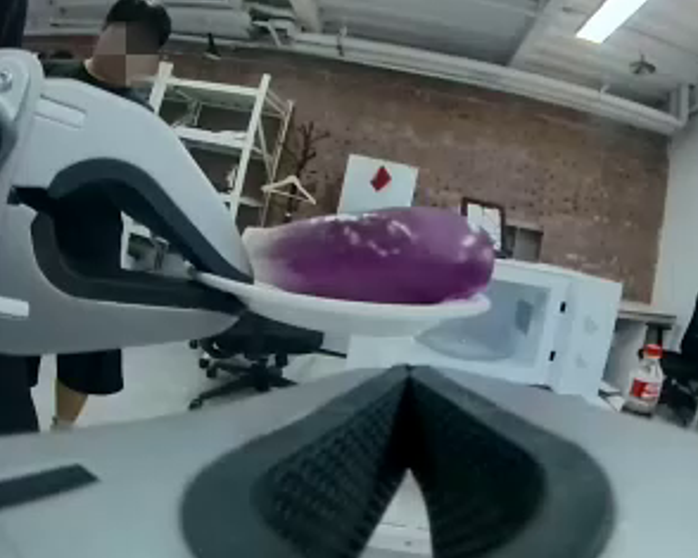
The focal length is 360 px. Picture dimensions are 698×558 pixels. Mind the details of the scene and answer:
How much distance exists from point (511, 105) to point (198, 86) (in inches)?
104.69

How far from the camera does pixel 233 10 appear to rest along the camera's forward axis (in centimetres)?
236.2

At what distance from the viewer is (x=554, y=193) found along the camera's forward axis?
278.4cm

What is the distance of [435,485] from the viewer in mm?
109

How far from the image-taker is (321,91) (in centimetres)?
288.3

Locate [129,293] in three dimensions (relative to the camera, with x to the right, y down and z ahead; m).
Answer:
(-0.089, 0.009, 0.141)

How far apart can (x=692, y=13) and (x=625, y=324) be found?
269.5 centimetres

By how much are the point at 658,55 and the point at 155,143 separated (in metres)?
3.385

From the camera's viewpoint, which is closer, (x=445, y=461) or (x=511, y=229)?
(x=445, y=461)

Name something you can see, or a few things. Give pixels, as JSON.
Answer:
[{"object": "plate", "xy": [343, 305]}]

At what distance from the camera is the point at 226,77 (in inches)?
116.99

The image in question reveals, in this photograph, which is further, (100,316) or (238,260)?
(238,260)

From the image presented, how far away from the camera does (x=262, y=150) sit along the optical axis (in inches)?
108.56

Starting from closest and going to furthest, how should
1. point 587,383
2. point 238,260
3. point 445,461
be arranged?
1. point 445,461
2. point 238,260
3. point 587,383

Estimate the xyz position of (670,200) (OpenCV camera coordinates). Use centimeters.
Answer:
(307.6, -59.1, 255.2)

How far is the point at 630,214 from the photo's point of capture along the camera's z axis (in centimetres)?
271.4

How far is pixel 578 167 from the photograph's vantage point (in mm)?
2713

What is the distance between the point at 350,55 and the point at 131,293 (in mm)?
3051
